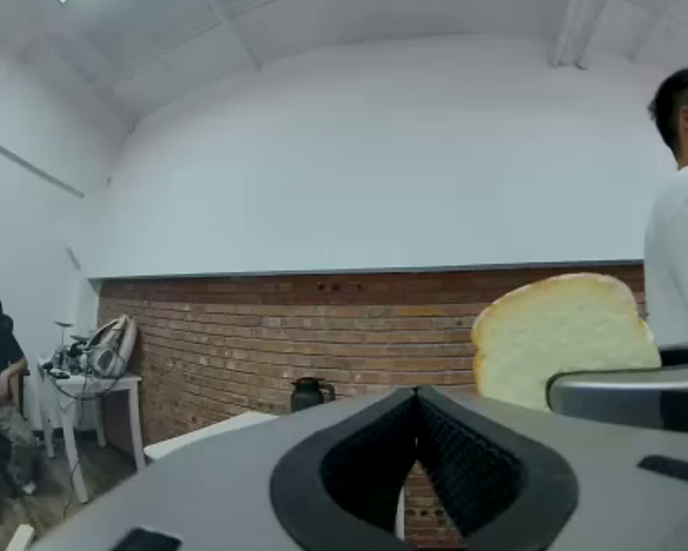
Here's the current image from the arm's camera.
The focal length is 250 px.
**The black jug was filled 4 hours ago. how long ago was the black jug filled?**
The black jug was filled 4 hours ago.

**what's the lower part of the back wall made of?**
Reddish-brown brick

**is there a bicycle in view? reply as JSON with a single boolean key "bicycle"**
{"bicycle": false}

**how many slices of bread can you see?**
There is one slice of bread.

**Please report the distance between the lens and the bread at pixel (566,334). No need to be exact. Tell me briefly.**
Around 9 cm.

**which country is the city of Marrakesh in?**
Morocco

